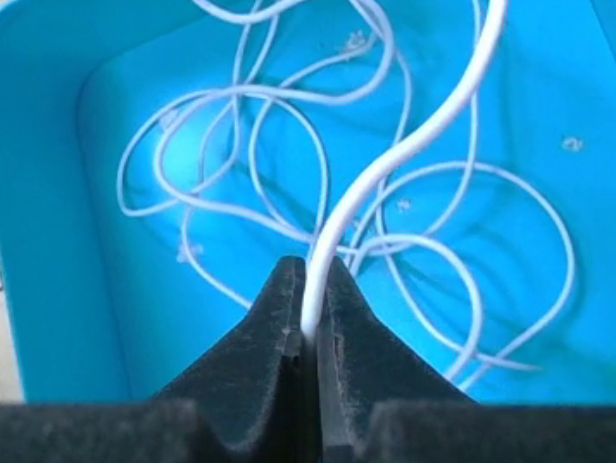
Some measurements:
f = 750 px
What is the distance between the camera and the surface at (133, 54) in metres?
0.28
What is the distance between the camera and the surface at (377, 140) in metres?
0.24
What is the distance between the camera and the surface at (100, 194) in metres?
0.28
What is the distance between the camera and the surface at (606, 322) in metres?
0.21
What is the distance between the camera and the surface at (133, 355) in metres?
0.26
